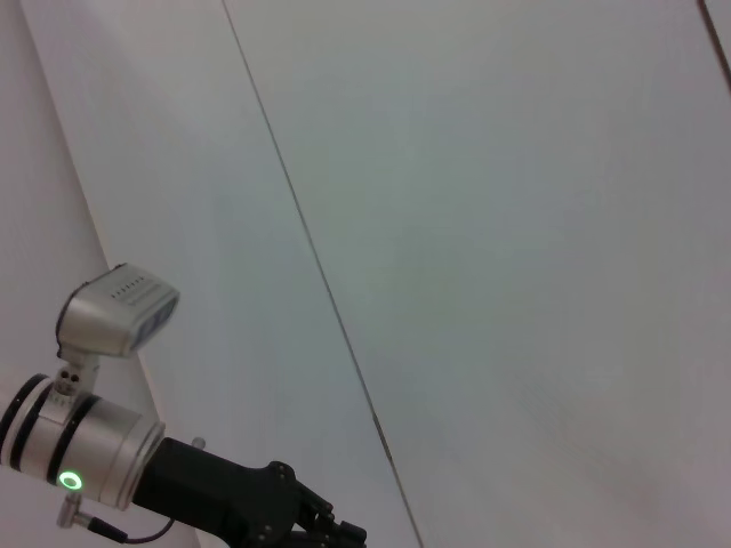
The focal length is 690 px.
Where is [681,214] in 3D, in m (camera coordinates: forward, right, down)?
(0.468, 0.207, -0.042)

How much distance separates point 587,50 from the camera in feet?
1.599

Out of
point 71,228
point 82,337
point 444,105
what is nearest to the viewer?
point 82,337

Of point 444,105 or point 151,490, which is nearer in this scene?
point 151,490

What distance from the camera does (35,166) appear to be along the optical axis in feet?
3.277

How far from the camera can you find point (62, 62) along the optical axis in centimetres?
100.0

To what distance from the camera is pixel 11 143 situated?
38.64 inches

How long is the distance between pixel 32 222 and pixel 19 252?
0.167ft

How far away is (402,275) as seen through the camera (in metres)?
0.636

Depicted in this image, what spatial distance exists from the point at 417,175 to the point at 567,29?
0.562 feet

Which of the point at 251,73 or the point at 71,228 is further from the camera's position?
the point at 71,228

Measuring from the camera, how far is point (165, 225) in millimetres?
891

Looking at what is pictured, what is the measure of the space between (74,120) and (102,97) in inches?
3.60

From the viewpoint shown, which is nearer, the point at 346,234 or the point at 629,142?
the point at 629,142

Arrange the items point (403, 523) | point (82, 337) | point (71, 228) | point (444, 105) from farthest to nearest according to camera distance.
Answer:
point (71, 228)
point (403, 523)
point (444, 105)
point (82, 337)

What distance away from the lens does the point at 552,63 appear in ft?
1.660

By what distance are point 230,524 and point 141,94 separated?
59.6 centimetres

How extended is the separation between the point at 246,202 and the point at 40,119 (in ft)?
1.493

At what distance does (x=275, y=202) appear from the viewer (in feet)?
2.414

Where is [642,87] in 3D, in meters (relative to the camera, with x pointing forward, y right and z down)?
(0.469, 0.181, -0.127)

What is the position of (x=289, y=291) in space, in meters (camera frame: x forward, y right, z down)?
(0.748, -0.091, 0.017)

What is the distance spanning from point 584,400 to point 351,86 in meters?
0.341

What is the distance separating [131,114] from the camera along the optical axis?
89.8cm
